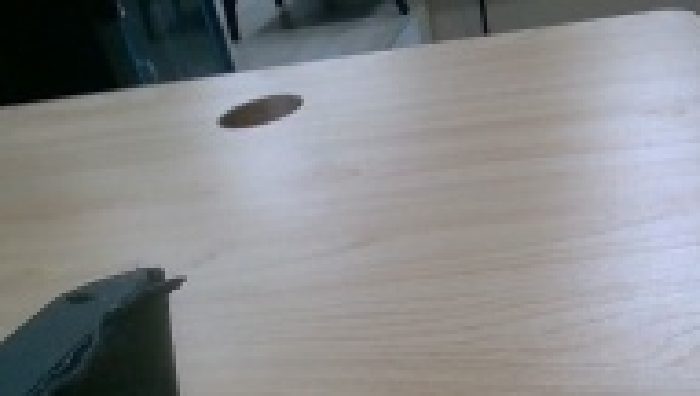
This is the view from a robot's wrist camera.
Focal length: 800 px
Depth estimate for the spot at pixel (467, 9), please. 1.561 m
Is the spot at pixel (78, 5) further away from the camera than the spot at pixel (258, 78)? yes
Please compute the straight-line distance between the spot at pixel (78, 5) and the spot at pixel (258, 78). 1.165 m
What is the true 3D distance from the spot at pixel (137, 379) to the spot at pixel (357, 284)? 0.190 m
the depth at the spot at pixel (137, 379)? 0.087 m
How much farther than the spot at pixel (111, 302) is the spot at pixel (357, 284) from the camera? 0.187 m
